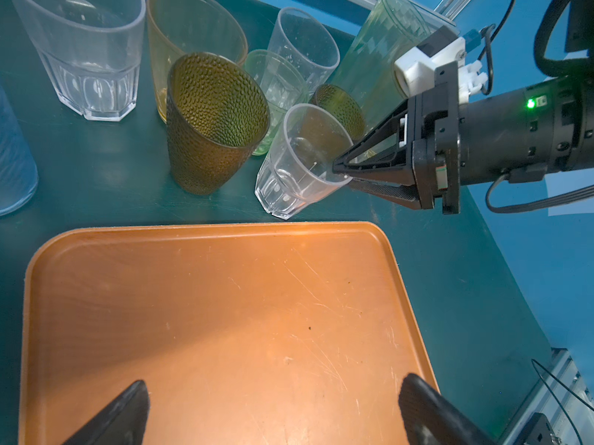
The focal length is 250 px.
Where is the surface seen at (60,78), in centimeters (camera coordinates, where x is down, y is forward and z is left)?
(-10.8, 19.1, 18.9)

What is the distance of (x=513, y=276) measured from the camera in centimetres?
55.1

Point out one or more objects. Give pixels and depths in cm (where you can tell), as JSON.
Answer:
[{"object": "clear faceted tumbler", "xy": [297, 165]}, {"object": "dark dimpled tumbler", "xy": [215, 123], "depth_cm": 24.1}]

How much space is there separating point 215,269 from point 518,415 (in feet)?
1.622

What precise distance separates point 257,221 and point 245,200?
26 mm

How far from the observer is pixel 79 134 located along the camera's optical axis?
213mm

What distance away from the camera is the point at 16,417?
0.423 feet

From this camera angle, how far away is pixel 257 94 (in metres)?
0.210

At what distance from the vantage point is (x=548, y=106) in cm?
17.2

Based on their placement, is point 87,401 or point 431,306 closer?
point 87,401

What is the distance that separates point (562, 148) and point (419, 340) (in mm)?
235

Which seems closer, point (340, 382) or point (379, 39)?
point (340, 382)

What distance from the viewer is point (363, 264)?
0.331 meters

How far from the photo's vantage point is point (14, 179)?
15.2 cm

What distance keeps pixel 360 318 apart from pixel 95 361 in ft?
0.843

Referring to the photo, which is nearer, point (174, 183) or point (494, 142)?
point (494, 142)

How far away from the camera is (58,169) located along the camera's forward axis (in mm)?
194

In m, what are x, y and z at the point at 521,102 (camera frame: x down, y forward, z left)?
(-0.070, 0.179, -0.139)
